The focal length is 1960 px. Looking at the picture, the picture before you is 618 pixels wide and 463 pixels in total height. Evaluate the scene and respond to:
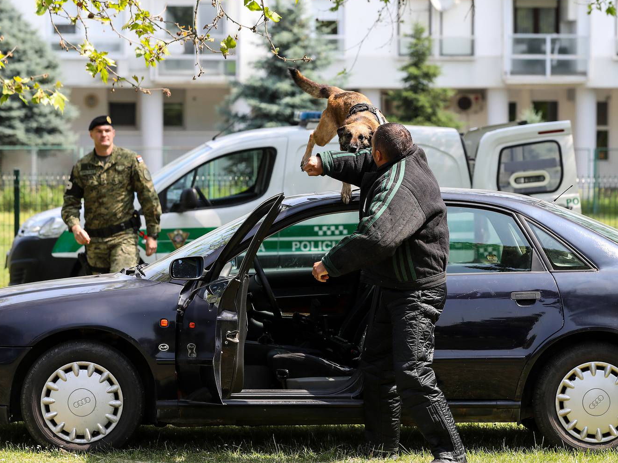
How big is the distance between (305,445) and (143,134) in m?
55.8

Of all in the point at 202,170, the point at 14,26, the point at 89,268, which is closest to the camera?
the point at 89,268

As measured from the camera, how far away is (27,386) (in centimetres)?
1061

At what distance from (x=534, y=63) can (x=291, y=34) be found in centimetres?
1403

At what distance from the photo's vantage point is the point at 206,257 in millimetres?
11050

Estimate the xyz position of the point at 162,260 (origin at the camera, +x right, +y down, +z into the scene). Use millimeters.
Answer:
(-879, 176, 11774)

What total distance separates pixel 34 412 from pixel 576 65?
56.3 m

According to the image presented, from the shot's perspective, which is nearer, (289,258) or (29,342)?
(29,342)

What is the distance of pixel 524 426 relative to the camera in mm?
12510

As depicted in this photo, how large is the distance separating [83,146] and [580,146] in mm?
17469

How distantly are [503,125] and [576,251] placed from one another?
1057 centimetres

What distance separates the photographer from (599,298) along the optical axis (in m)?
10.7

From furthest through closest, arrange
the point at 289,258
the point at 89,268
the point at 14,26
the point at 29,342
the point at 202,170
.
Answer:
1. the point at 14,26
2. the point at 202,170
3. the point at 89,268
4. the point at 289,258
5. the point at 29,342

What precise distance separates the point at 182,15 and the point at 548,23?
1282cm

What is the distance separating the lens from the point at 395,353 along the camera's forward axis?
33.2 ft

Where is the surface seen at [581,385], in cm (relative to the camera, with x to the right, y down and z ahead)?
(150, 85, 1074)

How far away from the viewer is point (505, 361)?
10.7 meters

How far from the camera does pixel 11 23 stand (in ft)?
191

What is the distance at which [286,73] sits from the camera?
54.9 meters

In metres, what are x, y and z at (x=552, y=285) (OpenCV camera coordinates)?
(1.34, 0.30, 10.77)

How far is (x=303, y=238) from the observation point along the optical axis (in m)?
16.9

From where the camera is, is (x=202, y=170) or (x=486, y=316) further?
(x=202, y=170)
